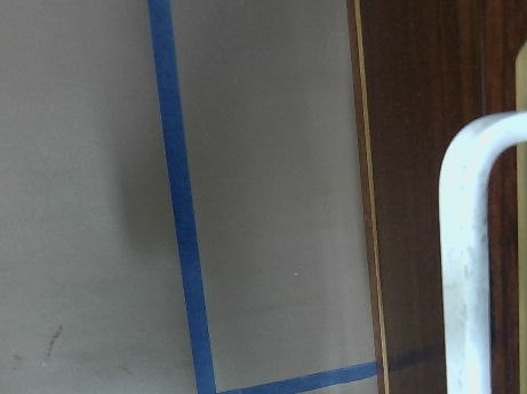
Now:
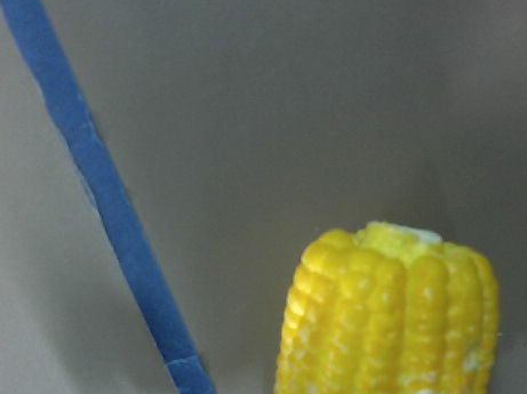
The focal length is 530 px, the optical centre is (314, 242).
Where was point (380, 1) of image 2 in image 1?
out of view
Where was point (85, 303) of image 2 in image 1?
out of view
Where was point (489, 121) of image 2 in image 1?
out of view
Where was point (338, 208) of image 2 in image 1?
out of view
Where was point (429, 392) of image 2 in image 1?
out of view
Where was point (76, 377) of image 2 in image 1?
out of view
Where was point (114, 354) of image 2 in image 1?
out of view
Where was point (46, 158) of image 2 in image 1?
out of view
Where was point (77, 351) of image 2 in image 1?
out of view
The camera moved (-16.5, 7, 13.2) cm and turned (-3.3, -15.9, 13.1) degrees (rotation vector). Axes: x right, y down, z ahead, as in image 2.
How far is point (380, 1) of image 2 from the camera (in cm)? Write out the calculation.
Same point in image 1: out of view, so can't triangulate
Depth ≈ 14.1 cm
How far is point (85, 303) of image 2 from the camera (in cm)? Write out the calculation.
Same point in image 1: out of view, so can't triangulate
Depth ≈ 15.2 cm
